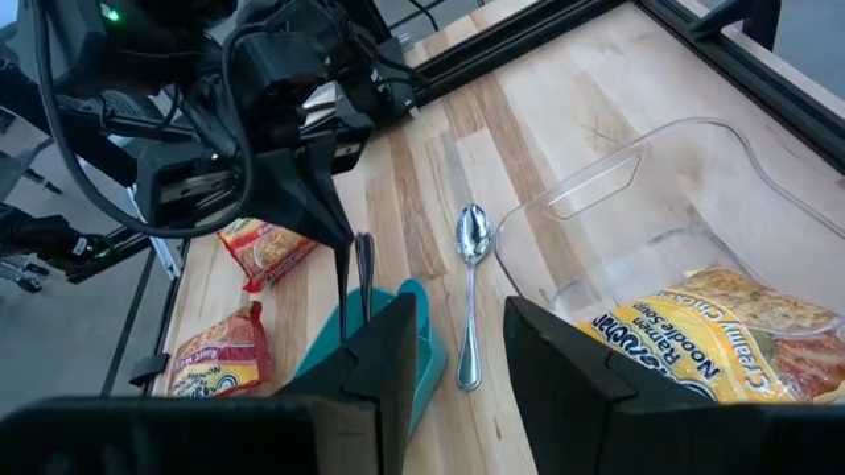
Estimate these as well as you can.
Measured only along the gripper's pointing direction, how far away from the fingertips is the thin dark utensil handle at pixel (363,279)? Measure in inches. 9.2 in
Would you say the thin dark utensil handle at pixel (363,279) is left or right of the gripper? left
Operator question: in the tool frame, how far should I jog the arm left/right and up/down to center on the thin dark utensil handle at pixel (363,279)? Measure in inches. left by 2.4 in, then down by 4.1 in
